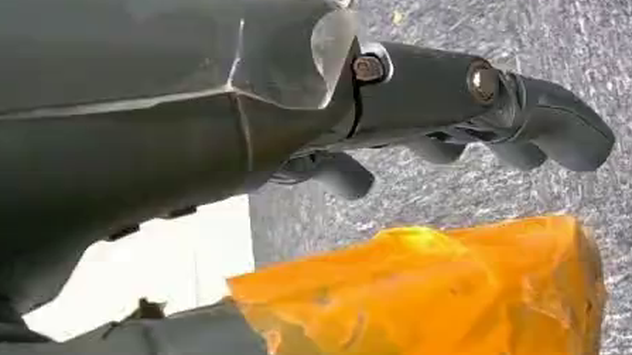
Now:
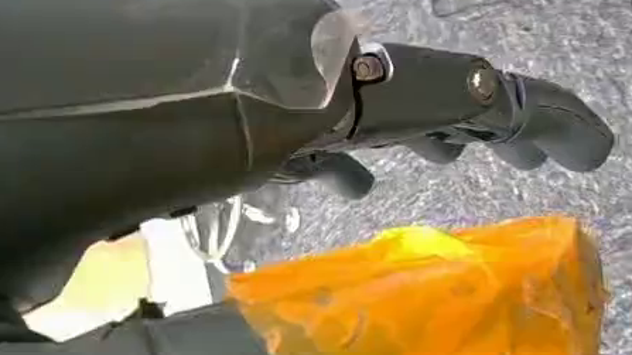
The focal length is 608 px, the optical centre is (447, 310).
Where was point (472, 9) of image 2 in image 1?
out of view
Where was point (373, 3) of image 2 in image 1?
out of view
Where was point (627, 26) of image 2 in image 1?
out of view
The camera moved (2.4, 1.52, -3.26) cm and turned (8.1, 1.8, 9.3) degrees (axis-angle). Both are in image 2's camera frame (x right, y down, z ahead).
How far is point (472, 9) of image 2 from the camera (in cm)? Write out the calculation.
Same point in image 1: out of view, so can't triangulate
Estimated depth ≈ 68.6 cm
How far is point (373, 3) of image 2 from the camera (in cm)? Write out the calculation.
Same point in image 1: out of view, so can't triangulate
Estimated depth ≈ 79.9 cm
